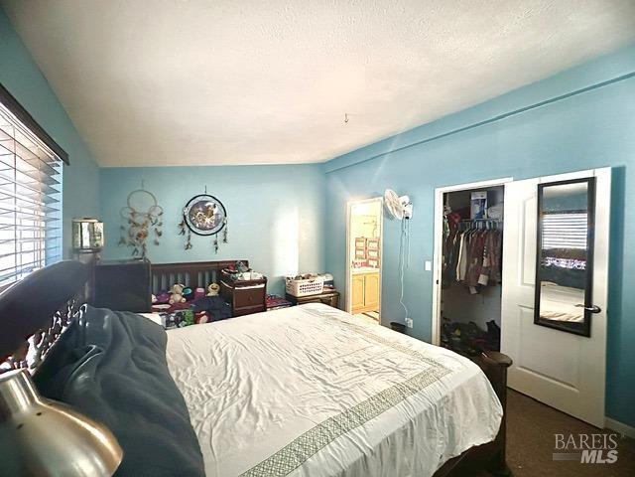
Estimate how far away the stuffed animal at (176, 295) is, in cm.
361.1
